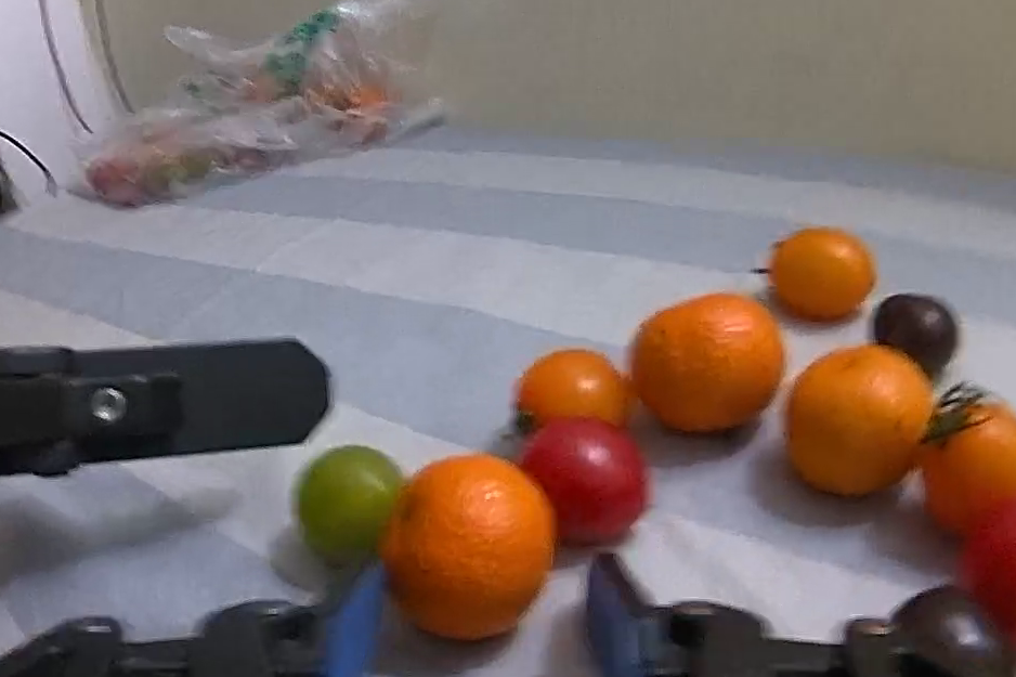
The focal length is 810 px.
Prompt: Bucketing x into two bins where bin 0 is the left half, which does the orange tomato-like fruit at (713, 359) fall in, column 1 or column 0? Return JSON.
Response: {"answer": "column 1"}

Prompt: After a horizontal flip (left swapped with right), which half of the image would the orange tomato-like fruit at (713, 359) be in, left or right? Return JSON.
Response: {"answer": "left"}

